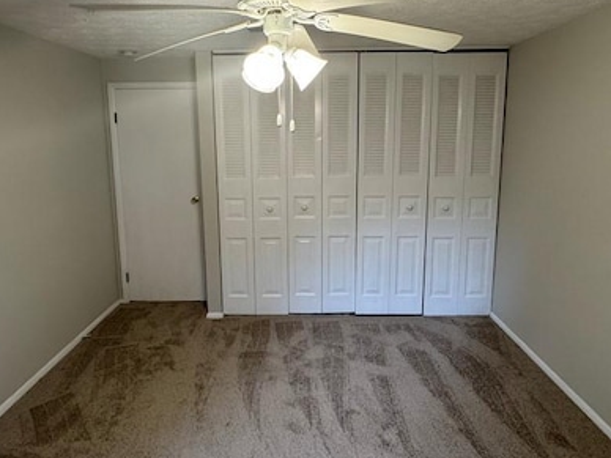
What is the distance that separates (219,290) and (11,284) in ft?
4.88

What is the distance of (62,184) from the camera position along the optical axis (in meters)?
2.86

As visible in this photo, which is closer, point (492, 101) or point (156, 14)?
point (156, 14)

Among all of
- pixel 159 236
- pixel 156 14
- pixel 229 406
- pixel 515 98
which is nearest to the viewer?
pixel 156 14

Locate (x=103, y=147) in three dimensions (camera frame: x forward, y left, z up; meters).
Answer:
(3.43, 1.65, 0.68)

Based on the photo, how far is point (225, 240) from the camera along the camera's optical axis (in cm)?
347

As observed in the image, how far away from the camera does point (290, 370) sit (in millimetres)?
2863

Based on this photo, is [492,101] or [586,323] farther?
[492,101]

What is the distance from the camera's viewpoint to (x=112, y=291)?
3.71 m

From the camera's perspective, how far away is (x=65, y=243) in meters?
2.94

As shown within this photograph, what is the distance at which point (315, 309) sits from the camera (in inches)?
143

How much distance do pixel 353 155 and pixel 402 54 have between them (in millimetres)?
822

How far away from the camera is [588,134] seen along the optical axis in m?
2.29

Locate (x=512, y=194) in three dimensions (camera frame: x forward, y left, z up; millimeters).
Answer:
(3169, -1516, 271)

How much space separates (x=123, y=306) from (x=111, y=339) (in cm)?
60

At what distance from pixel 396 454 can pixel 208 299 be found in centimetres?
194

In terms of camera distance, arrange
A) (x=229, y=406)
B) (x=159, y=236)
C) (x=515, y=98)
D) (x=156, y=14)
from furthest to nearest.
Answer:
(x=159, y=236)
(x=515, y=98)
(x=229, y=406)
(x=156, y=14)

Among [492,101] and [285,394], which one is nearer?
[285,394]

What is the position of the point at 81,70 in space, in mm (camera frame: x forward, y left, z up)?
(3055, 1654, 1181)

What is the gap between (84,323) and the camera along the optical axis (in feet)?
10.7

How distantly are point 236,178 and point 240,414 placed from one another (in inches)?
65.7

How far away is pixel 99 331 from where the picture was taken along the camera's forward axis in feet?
11.0

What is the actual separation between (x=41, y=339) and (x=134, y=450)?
1.08 m
